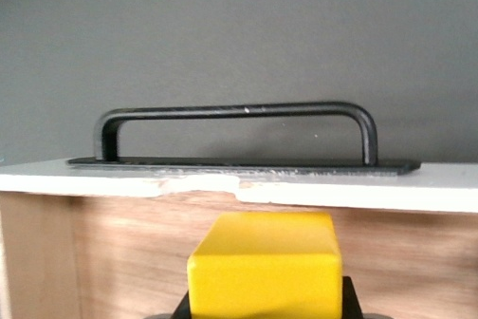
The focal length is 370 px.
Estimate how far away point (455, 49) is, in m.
0.278
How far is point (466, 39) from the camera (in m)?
0.275
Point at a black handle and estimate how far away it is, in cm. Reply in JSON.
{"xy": [109, 123], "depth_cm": 21.5}
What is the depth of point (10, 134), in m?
0.406
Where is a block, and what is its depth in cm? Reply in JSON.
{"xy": [265, 271], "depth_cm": 11.7}
